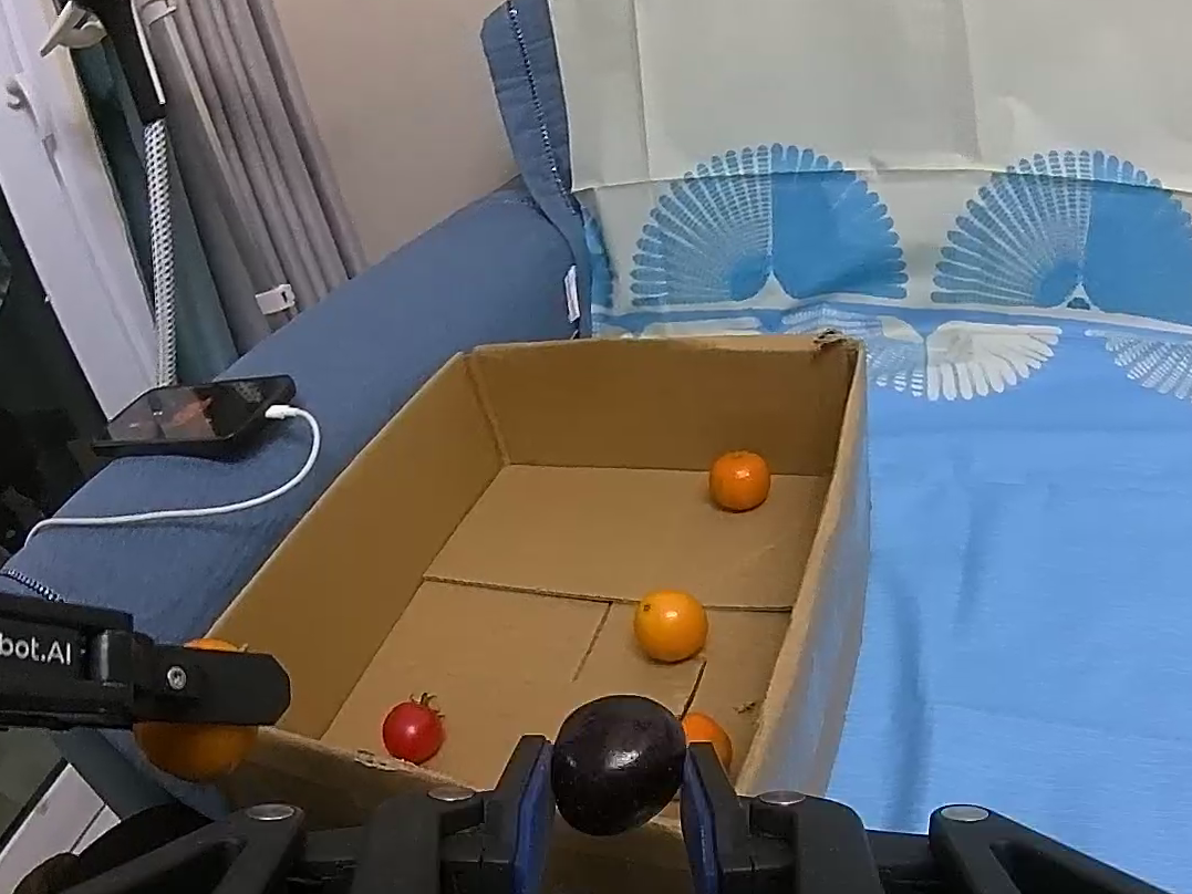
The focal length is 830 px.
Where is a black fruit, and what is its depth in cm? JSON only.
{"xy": [617, 750], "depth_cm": 12.7}
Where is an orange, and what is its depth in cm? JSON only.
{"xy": [666, 620], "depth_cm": 42.5}
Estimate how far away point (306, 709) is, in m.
0.436
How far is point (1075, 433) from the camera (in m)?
0.545
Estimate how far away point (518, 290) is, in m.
0.707
